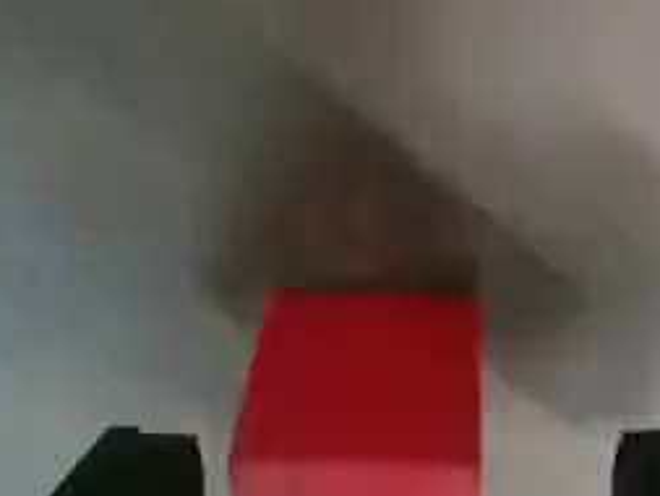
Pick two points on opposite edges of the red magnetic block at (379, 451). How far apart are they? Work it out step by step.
True span: about 3.2 cm
Edges: (233, 451), (478, 451)
Span in the image = 478 - 233 = 245 px
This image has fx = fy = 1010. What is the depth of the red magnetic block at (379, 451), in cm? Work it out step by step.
Depth = focal length * true span / span in the image = 1010 * 3.2 / 245 = 13.2 cm
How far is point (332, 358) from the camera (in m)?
0.149
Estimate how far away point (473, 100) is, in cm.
14.7
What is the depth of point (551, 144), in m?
0.151
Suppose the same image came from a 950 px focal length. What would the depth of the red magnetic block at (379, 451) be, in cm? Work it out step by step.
Depth = focal length * true span / span in the image = 950 * 3.2 / 245 = 12.4 cm
